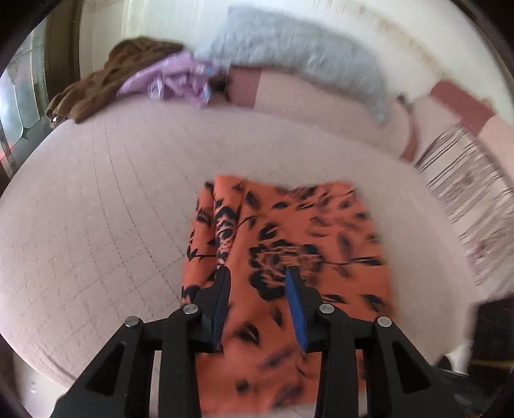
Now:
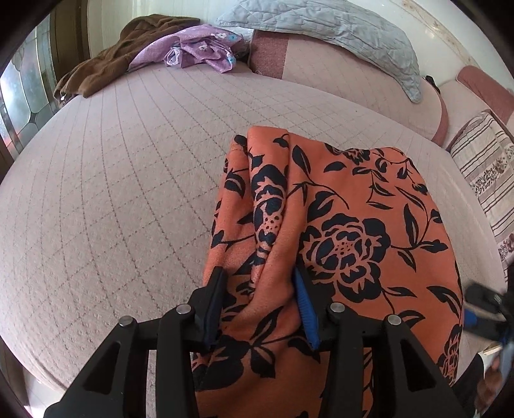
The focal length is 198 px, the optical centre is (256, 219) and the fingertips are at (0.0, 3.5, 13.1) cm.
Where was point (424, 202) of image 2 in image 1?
[360, 228]
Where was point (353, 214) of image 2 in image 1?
[292, 241]
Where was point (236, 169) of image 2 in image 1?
[205, 207]
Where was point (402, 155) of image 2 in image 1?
[346, 188]
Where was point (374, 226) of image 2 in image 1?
[310, 249]
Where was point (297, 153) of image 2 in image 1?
[249, 198]
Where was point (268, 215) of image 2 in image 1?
[223, 240]
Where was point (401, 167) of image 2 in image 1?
[342, 200]
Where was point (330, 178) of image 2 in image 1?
[275, 214]
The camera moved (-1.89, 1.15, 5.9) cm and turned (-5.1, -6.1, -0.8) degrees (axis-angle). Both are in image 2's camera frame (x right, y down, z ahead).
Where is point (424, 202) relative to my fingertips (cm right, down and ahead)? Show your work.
In image 1: (360, 228)
Lens distortion: too large to triangulate
Depth ≈ 15.2 cm
Right of the camera ≈ 17.8 cm
Down from the camera ≈ -1.8 cm
From the fingertips = (right, down, depth) - fingertips = (17.8, -1.8, 15.2) - (0.0, 3.5, 13.1) = (17.8, -5.3, 2.1) cm
Would closing now pinch that exact spot? no
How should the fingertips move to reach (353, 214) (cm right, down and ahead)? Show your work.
In image 1: (292, 241)
Lens distortion: too large to triangulate
Depth ≈ 14.2 cm
Right of the camera ≈ 7.6 cm
Down from the camera ≈ -0.4 cm
From the fingertips = (right, down, depth) - fingertips = (7.6, -0.4, 14.2) - (0.0, 3.5, 13.1) = (7.6, -3.9, 1.1) cm
Would closing now pinch that exact spot? no
